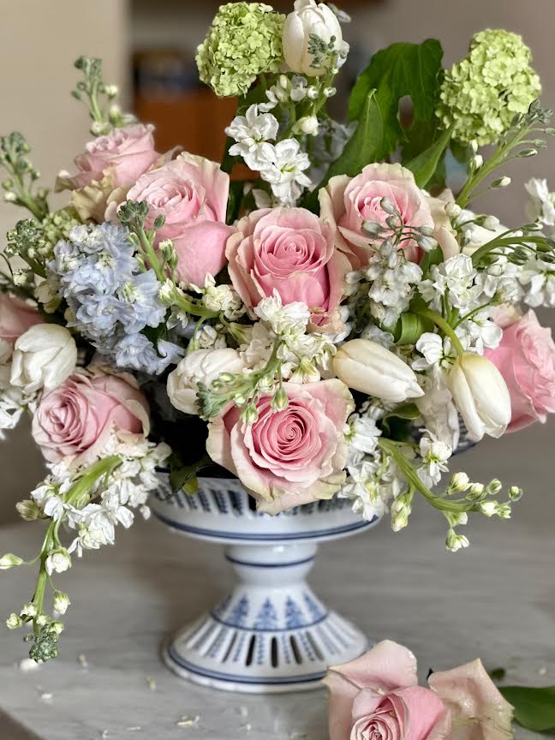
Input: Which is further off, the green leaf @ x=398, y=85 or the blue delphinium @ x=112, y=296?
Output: Farther: the green leaf
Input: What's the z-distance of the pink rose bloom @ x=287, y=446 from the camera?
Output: It's 1.051 m away.
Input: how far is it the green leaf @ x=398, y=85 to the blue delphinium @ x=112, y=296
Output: It comes to 0.303 m.
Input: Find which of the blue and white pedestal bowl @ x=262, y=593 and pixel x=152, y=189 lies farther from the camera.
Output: I'd go with the blue and white pedestal bowl @ x=262, y=593.
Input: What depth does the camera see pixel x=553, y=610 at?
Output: Depth: 1.369 m.
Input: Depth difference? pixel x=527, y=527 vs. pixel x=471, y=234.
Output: 0.505 m more distance.
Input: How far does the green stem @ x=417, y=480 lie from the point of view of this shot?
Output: Maybe 1.086 m.
